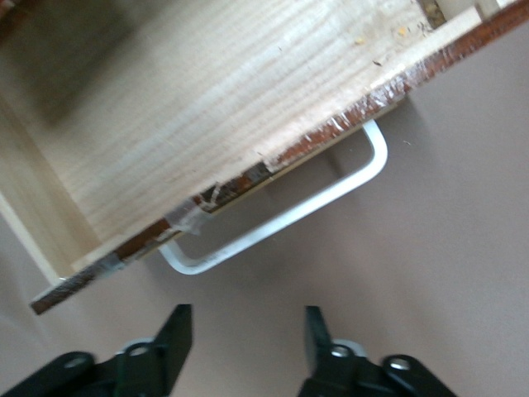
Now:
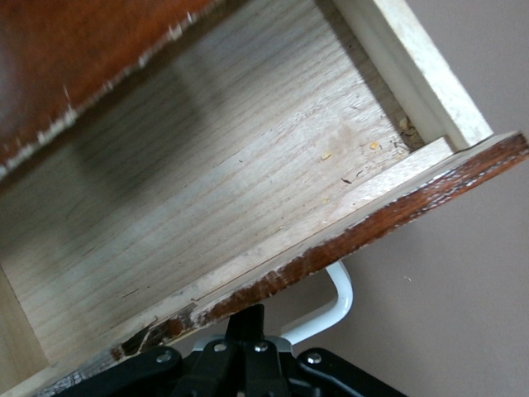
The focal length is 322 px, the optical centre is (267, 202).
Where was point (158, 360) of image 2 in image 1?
on the gripper
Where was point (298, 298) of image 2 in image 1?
[306, 171]
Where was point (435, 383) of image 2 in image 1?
[431, 234]
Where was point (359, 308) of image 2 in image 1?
hidden
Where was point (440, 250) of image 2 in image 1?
[436, 111]
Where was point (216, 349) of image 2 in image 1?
on the gripper
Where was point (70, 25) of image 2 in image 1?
out of view
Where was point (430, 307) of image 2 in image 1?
[427, 166]
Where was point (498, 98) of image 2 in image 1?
out of view
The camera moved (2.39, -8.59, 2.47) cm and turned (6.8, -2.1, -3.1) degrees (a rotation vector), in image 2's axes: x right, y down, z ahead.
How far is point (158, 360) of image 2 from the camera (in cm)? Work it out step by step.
In image 1: it moves with the camera, so can't triangulate
Depth by eye: about 10.8 cm
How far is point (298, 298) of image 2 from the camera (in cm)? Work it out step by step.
In image 1: (306, 171)
Lens distortion: small
With the camera's turn undone = (306, 171) rotated by (-6.8, 2.1, 3.1) degrees = (318, 212)
Disparity in y = 212 - 298 = -86 px
Pixels from centre = 212 - 202 = 10 px
Depth = (focal length * move down - pixels from centre * move ahead) / disparity = (322 * (-8.59) - 10 * 2.47) / (-86) = (-2765.98 - 24.7) / (-86) = -2790.68 / (-86) = 32.4 cm
